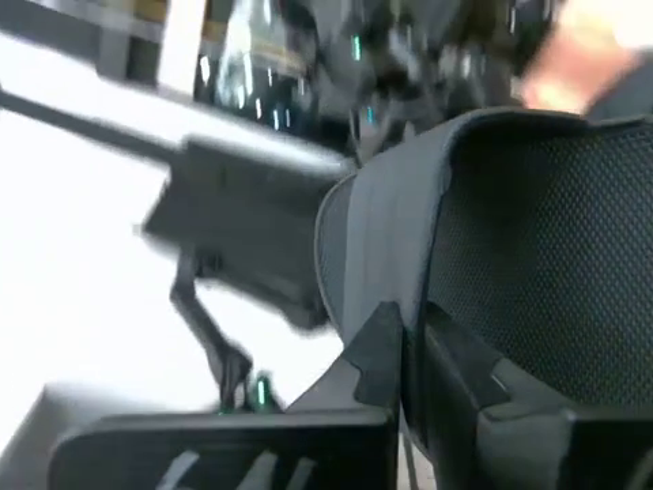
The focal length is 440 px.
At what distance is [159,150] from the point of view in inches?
28.10

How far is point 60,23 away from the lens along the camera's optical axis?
130.45 inches

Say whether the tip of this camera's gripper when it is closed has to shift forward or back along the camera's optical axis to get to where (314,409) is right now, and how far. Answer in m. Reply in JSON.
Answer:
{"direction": "back", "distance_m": 0.049}

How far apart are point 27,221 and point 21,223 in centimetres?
4.2

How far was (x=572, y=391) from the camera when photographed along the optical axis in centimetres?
11.7

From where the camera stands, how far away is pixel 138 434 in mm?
36

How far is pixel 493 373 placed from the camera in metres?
0.066

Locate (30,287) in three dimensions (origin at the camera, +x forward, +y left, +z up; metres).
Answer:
(2.979, 1.876, -0.274)

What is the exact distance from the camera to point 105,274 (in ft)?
10.374

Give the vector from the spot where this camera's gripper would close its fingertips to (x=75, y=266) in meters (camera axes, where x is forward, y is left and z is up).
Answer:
(3.012, 1.699, -0.123)

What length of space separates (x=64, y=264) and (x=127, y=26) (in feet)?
5.797

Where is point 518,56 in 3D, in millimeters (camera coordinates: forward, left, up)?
(623, -285, 279)

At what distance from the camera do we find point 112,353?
2.982 m

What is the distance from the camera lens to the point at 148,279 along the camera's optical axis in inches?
127.07

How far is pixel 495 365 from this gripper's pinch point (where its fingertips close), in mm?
39

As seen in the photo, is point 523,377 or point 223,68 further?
point 223,68

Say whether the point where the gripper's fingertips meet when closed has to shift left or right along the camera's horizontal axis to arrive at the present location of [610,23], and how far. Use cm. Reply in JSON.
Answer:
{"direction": "right", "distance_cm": 30.1}

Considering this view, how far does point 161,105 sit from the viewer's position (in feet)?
11.751

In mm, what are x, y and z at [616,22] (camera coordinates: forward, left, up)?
(455, -322, 247)

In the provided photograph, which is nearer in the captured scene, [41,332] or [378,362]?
[378,362]

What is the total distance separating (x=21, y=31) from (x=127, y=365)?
251.1 cm

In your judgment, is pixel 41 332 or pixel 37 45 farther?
pixel 37 45

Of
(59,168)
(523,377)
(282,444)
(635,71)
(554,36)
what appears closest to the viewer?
(282,444)

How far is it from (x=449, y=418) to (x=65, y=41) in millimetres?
4126

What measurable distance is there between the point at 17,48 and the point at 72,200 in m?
1.185

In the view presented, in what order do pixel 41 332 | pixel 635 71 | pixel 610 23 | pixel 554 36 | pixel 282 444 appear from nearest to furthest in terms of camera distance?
1. pixel 282 444
2. pixel 635 71
3. pixel 610 23
4. pixel 554 36
5. pixel 41 332

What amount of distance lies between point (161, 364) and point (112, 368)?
0.287m
